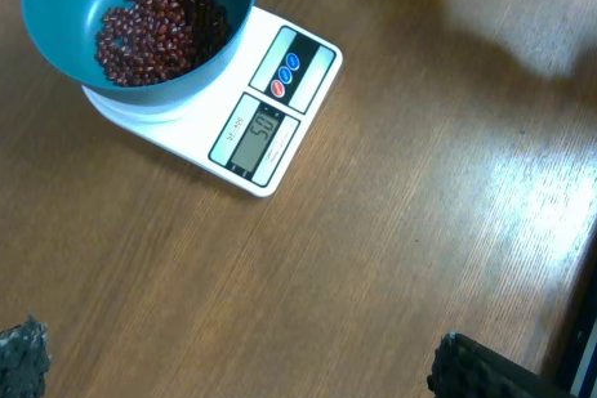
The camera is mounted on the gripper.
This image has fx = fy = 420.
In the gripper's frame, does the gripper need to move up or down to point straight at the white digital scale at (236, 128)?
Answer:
Down.
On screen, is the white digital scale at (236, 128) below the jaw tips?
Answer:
No.
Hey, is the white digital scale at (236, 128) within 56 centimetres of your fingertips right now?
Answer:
Yes.
